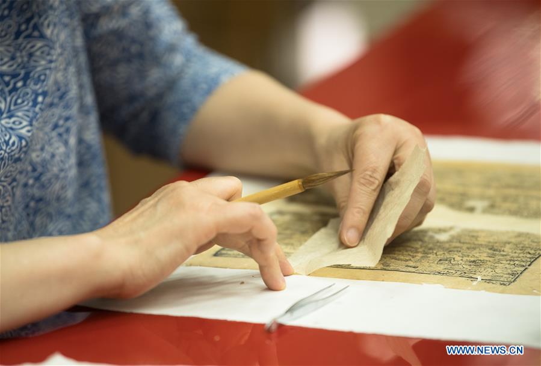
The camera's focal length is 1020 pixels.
Prompt: Could you tell me the width of the calligraphy brush (cm)?
Response: 1.0 cm

Prompt: How far does the camera sit from the calligraphy brush (cm)?
Response: 77.8 cm

Prompt: What's the actual width across the metal tweezers (cm)?
Response: 1.2 cm

Prompt: What's the depth of the metal tweezers in this frame (cm)?
Response: 74.3 cm

